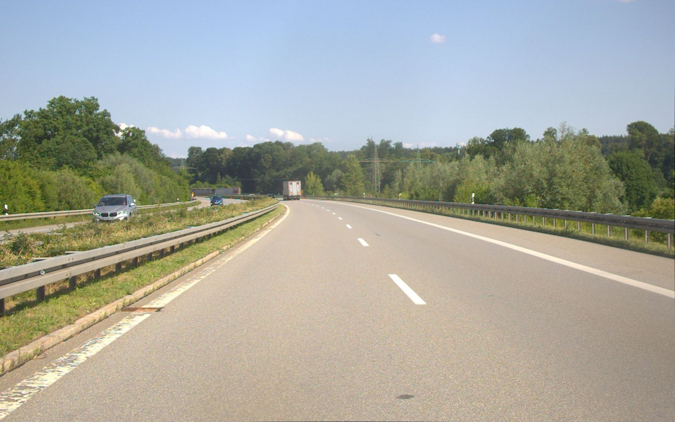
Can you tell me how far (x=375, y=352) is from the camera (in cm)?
1160

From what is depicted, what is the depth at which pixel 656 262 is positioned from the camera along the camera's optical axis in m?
24.0

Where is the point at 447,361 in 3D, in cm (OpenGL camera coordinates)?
(102, -139, -1093)

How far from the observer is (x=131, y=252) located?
19.9 metres

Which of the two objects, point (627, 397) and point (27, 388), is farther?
point (27, 388)

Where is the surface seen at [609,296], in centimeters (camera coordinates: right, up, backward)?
(391, -127, -1718)

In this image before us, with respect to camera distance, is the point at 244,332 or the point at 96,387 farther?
the point at 244,332

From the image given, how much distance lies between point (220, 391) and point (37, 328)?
12.4ft

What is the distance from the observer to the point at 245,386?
31.3 feet

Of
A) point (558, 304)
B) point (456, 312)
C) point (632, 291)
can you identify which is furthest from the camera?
point (632, 291)

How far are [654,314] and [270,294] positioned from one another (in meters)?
6.03

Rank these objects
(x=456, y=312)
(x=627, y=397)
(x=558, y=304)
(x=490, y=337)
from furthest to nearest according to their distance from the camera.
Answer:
1. (x=558, y=304)
2. (x=456, y=312)
3. (x=490, y=337)
4. (x=627, y=397)

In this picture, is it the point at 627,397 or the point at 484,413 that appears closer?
the point at 484,413

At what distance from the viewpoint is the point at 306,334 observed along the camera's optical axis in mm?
13081

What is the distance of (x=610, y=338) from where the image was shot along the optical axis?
41.0 feet

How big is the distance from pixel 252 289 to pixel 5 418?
1086cm

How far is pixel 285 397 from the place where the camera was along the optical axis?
9061 millimetres

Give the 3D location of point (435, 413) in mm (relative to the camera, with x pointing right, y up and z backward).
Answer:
(697, -1426, -8354)

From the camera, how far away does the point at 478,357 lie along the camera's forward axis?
11137 millimetres

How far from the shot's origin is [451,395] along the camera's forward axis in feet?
29.8

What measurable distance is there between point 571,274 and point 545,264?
2539 millimetres

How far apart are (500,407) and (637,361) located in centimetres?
279

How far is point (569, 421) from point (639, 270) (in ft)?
47.4
